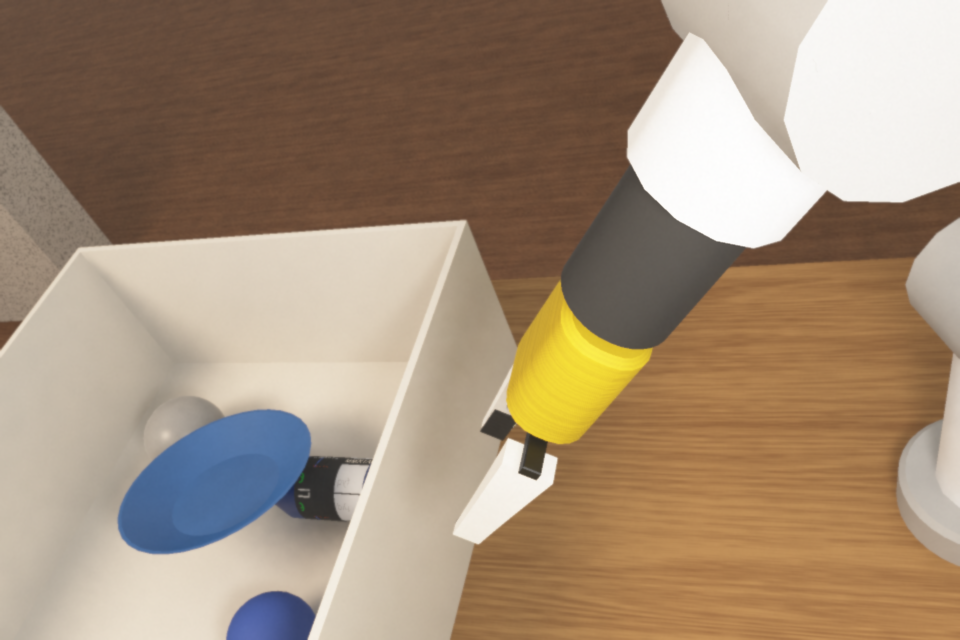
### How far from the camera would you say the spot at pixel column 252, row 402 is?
84.3 centimeters

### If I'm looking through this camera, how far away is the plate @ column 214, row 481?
70.9 centimeters

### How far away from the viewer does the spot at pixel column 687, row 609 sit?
58.2 centimeters

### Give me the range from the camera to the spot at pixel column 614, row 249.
28.6 centimeters

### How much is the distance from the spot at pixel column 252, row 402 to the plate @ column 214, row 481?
14.4 centimeters

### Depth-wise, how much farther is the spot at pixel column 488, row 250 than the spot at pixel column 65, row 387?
144.6 centimeters

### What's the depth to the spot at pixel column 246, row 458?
72.3 centimeters

